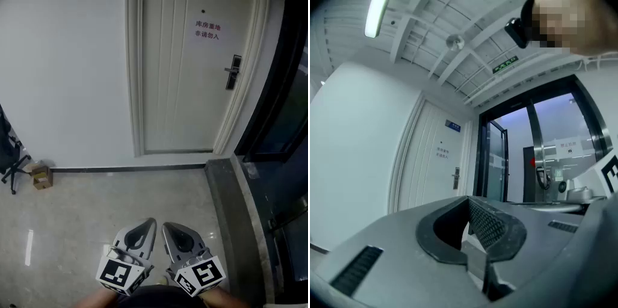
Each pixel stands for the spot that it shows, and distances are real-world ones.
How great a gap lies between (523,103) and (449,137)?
1.409 metres

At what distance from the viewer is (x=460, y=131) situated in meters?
1.510

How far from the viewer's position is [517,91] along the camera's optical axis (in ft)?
4.183

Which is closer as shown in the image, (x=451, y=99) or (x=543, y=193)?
(x=543, y=193)

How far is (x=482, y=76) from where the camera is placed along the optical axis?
3.934ft

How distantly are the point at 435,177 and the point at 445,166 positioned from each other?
0.203m

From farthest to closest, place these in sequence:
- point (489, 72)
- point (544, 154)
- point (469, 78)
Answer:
point (469, 78) → point (489, 72) → point (544, 154)

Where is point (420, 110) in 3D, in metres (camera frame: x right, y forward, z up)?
(-0.583, 1.097, 0.583)

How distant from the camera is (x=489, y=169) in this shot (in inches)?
61.06

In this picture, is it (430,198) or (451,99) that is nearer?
(430,198)

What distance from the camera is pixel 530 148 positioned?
10.414ft

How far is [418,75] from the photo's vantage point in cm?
105.1

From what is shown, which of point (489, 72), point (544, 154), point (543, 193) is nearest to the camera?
point (543, 193)

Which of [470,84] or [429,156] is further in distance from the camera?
[470,84]

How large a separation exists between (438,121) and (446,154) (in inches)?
19.72

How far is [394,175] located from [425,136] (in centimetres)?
59.8

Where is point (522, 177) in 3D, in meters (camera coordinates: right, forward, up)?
(2.295, 3.177, -0.945)

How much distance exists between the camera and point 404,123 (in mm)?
924

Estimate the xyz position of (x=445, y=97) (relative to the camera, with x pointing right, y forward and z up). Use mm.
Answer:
(-305, 1347, 945)

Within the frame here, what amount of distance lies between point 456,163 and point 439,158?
0.949 ft

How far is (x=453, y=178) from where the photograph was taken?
4.313ft

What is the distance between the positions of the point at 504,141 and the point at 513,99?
3.329 feet

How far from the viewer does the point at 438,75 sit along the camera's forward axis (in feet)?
4.043
